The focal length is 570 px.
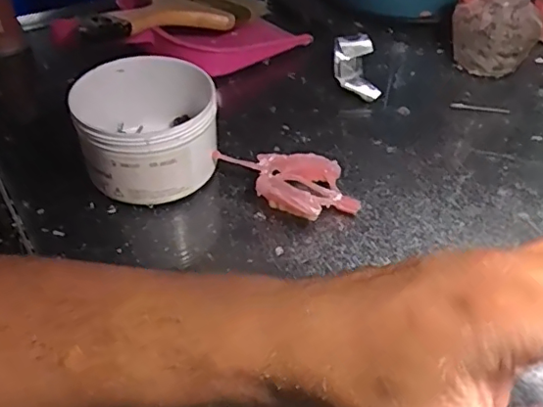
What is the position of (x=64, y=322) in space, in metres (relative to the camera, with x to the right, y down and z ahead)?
(-0.085, 0.049, 0.233)

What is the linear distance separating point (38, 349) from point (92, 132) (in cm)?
15.1

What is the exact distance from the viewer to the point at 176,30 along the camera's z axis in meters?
0.48

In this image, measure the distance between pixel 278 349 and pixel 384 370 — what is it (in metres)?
0.04

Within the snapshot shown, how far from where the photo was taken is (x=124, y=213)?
1.224 feet

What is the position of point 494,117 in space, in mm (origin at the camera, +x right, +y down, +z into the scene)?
(182, -70, 463)

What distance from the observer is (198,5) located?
1.703 ft

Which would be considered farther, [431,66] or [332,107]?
[431,66]

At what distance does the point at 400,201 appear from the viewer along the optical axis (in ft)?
1.26

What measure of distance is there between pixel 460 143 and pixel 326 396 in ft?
0.97

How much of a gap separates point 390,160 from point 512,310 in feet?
0.84

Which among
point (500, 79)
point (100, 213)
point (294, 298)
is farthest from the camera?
point (500, 79)

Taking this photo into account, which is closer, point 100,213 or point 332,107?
point 100,213

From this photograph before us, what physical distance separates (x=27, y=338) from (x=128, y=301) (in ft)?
0.14

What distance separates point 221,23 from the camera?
0.50 meters

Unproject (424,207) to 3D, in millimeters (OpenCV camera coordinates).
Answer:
(103, 3, 381)

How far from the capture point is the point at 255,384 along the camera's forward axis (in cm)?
21.2

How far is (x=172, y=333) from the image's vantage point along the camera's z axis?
0.22 meters

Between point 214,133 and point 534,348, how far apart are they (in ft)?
0.83

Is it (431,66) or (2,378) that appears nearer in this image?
(2,378)

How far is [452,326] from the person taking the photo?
0.17 meters

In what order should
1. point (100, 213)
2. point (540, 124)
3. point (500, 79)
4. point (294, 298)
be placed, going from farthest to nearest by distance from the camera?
point (500, 79) > point (540, 124) > point (100, 213) > point (294, 298)

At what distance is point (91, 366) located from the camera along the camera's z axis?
0.22 m
